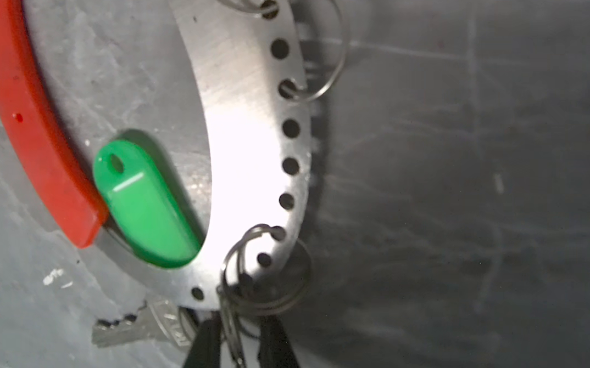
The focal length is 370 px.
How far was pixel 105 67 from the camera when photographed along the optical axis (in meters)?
0.09

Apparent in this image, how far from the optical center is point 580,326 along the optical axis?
0.09 meters

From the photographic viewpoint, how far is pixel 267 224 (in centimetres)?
9.2

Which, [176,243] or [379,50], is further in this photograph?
[176,243]

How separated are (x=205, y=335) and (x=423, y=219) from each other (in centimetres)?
5.5

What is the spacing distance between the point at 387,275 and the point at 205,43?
0.217 feet

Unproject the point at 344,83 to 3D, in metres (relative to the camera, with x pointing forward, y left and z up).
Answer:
(0.082, -0.011, 0.021)

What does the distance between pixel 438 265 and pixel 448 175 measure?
20 millimetres

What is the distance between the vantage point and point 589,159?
0.08 m

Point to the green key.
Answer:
[141,205]

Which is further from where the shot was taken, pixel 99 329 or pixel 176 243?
pixel 99 329

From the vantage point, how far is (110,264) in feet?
0.38

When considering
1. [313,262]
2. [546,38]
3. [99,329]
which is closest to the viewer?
[546,38]

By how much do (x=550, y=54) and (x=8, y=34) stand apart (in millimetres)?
129

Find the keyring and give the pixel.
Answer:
[234,66]

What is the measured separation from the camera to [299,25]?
7.9cm

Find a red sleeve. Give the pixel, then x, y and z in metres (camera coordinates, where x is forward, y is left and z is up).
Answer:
[27,115], at (0.097, 0.078, 0.018)

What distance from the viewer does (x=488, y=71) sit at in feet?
0.25

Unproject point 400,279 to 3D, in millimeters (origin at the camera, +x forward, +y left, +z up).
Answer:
(95, -24, -20)

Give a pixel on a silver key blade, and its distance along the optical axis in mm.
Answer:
(124,329), 122 mm

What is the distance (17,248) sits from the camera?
0.408 feet
